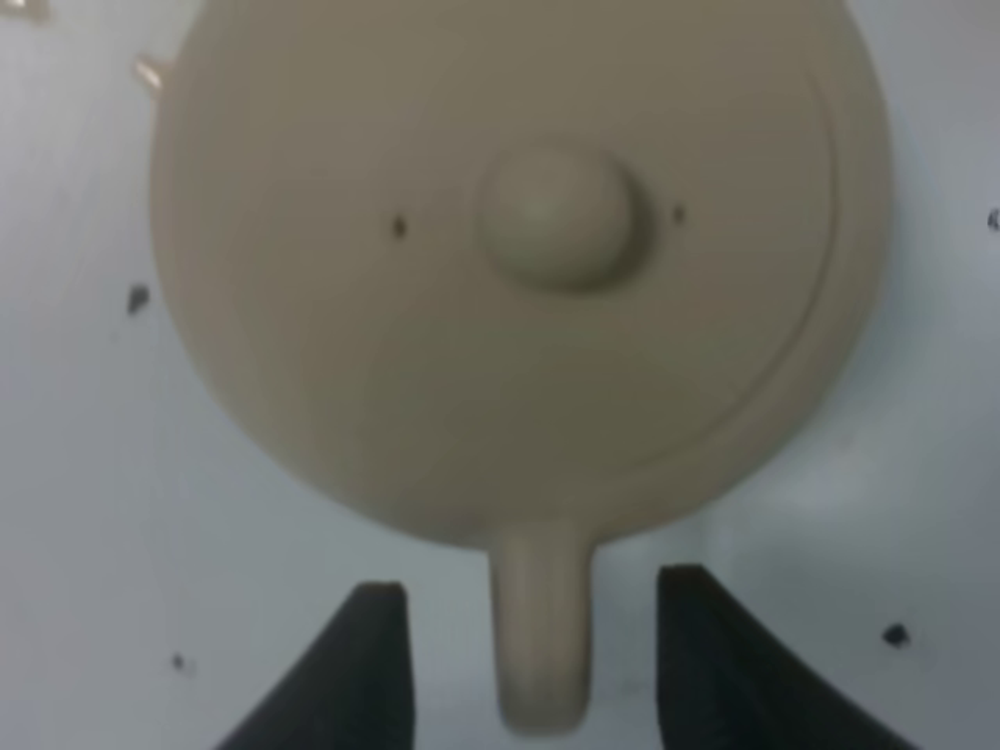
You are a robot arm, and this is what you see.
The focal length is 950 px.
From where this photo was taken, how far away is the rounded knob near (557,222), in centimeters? Somewhere near 10.3 centimeters.
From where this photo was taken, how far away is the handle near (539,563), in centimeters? Somewhere near 11.6 centimeters.
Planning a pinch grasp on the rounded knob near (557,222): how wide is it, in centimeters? 1.7 centimeters wide.
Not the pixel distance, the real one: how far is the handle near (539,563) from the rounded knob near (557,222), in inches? About 1.6 inches, straight-line.
